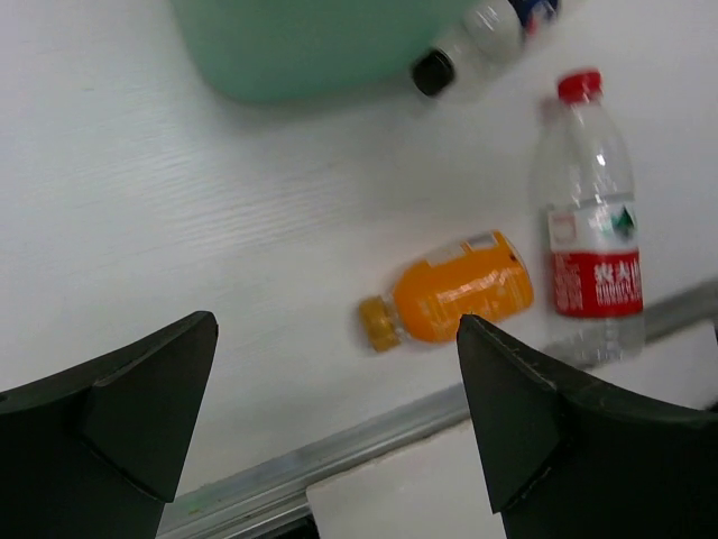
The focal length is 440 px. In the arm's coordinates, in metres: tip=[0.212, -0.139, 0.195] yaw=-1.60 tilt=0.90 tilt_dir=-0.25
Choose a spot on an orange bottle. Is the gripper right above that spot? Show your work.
Orange bottle: at (477, 275)
Where the gripper would land: (280, 292)
Offset right in the image ≈ 0.124 m
Offset up in the image ≈ 0.014 m
Image right, in the arm's axes = (cos(yaw), sin(yaw)) = (cos(-1.60), sin(-1.60)) = (-0.029, -1.000)
Image up, in the arm's axes = (-sin(yaw), cos(yaw)) = (1.000, -0.029)
Move = offset right · image right + offset up · image up = 0.124 · (-0.029, -1.000) + 0.014 · (1.000, -0.029) = (0.010, -0.124) m
Target = tip + move = (0.212, -0.139) + (0.010, -0.124) = (0.222, -0.263) m
Length of the move = √(0.010² + (-0.124)²) = 0.124 m
Lined up (within 0.02 m)? 0.124 ≥ 0.02, so no
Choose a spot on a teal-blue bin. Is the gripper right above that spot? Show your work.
Teal-blue bin: at (265, 51)
Where the gripper would land: (280, 292)
Offset right in the image ≈ -0.018 m
Offset up in the image ≈ 0.131 m
Image right, in the arm's axes = (cos(yaw), sin(yaw)) = (cos(-1.60), sin(-1.60)) = (-0.029, -1.000)
Image up, in the arm's axes = (-sin(yaw), cos(yaw)) = (1.000, -0.029)
Move = offset right · image right + offset up · image up = -0.018 · (-0.029, -1.000) + 0.131 · (1.000, -0.029) = (0.132, 0.014) m
Target = tip + move = (0.212, -0.139) + (0.132, 0.014) = (0.344, -0.125) m
Length of the move = √(0.132² + 0.014²) = 0.133 m
Lined up (within 0.02 m)? 0.133 ≥ 0.02, so no
